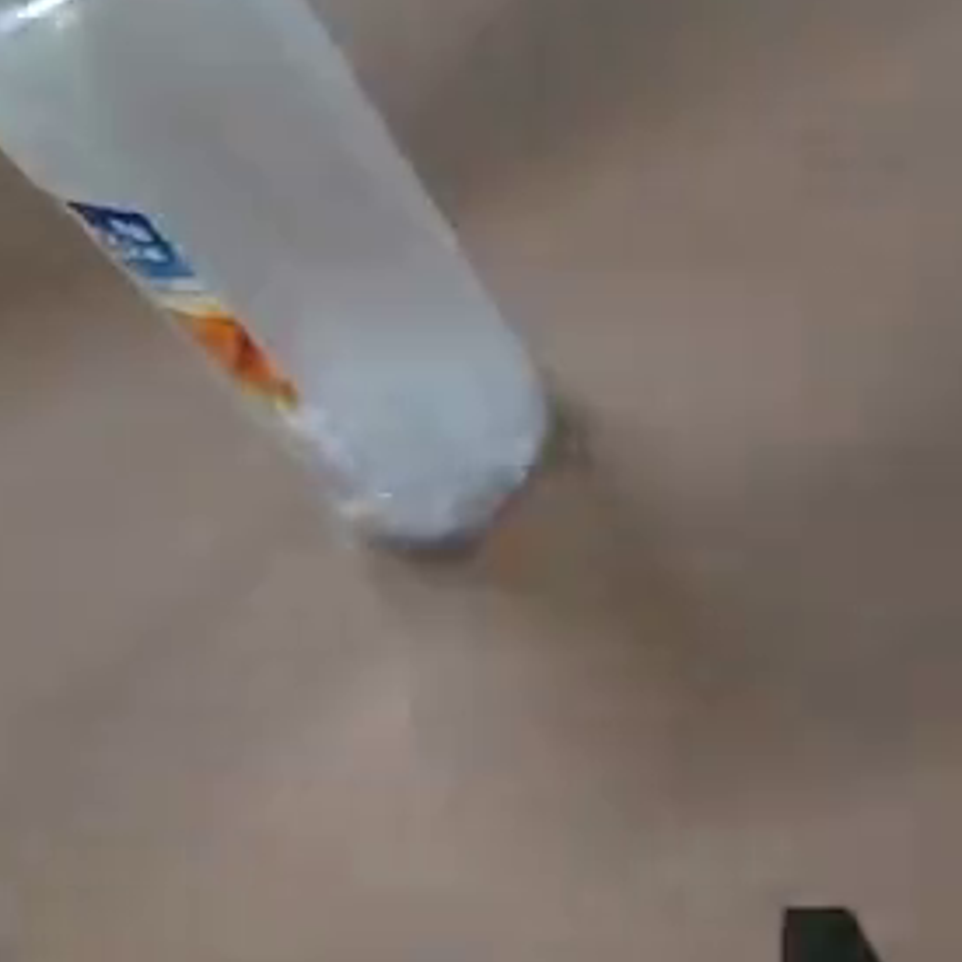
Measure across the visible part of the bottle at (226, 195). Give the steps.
True size ≈ 8.1 cm
Edge pixels: (135, 281), (352, 78)
Size in the image = √((352 - 135)² + (281 - 78)²) = 297 px
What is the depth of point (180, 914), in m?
0.422
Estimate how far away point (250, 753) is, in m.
0.446
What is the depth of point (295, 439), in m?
0.432
